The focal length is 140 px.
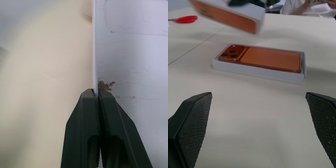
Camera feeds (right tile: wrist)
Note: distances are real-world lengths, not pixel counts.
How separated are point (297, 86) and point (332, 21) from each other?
0.554 m

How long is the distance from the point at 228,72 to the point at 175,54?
158 mm

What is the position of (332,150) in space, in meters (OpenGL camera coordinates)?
(0.042, -0.035, -0.073)

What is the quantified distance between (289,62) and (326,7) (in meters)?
0.945

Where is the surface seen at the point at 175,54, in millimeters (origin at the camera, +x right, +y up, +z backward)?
(-186, 71, -324)

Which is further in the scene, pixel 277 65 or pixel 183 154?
pixel 277 65

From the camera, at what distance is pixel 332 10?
94.7 cm

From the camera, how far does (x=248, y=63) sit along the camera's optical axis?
0.256 m

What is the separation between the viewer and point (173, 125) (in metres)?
0.059

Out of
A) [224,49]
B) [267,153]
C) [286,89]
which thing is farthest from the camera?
[224,49]

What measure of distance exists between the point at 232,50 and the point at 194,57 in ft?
0.313

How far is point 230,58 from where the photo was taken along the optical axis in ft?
0.870

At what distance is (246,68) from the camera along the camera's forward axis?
0.255 meters

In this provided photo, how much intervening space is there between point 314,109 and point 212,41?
14.12 inches

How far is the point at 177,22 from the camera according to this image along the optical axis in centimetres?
53.8

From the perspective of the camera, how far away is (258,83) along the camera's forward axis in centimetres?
24.2

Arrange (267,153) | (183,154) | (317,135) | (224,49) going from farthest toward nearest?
(224,49), (267,153), (317,135), (183,154)

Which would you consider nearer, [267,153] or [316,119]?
[316,119]

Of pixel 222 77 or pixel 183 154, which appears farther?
pixel 222 77

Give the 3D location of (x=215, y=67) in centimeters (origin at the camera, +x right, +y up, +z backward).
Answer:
(-7.3, 3.3, -27.4)

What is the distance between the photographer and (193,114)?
0.068 m

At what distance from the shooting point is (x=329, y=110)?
0.251 feet

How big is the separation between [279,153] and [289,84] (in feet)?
0.413
